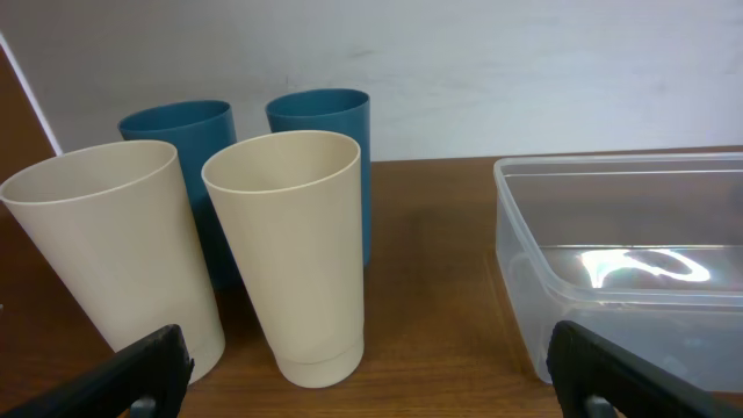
* **distance from fingertips to the container at pixel (620, 232):** 37.9 centimetres
* **the blue cup at pixel (344, 115) ahead of fingertips along the gripper's axis:** 21.9 centimetres
* **the blue cup at pixel (344, 115) side-to-side offset from the gripper axis:** 2.1 centimetres left
